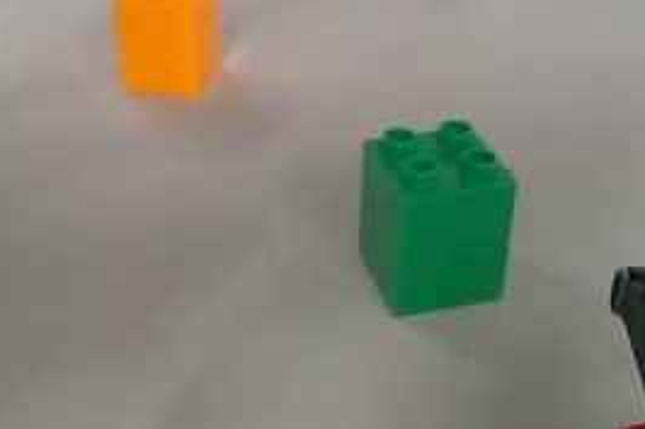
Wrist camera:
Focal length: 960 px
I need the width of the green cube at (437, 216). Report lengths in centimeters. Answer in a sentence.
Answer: The green cube at (437, 216) has a width of 4.2 cm.
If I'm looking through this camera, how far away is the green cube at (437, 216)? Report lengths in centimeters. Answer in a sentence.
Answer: The green cube at (437, 216) is at a depth of 24.3 cm.
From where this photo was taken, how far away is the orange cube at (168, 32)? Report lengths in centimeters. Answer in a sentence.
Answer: Looking through the camera, the orange cube at (168, 32) is about 35.6 cm away.
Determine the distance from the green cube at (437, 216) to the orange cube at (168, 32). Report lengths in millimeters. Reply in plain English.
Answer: Straight-line distance, the green cube at (437, 216) to the orange cube at (168, 32): 153 mm.
